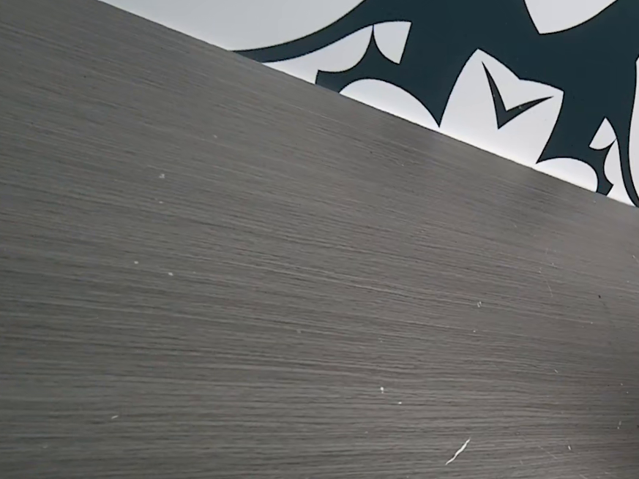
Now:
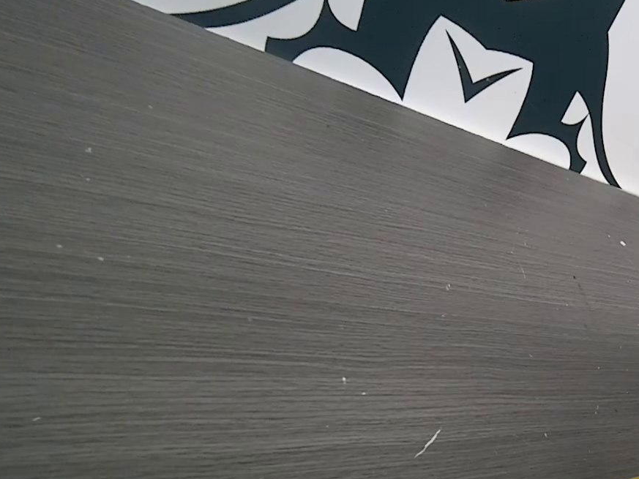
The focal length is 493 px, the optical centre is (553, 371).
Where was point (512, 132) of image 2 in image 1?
[542, 157]
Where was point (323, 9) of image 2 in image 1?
[370, 44]
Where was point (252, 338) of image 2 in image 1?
[300, 348]
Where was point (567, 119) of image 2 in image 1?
[595, 144]
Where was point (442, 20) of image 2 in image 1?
[479, 53]
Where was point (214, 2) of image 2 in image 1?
[271, 40]
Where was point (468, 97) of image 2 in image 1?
[501, 124]
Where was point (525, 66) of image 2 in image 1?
[556, 95]
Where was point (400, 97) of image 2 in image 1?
[438, 125]
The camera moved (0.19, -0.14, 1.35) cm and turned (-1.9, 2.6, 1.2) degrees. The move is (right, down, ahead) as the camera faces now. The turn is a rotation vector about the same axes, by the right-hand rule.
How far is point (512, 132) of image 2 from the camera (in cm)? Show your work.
In image 1: (542, 157)
Lens distortion: small, but non-square pixels can throw off triangulation
Estimated depth ≈ 58.0 cm
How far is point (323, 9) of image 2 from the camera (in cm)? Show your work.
In image 1: (370, 44)
Lens distortion: small, but non-square pixels can throw off triangulation
Estimated depth ≈ 42.4 cm
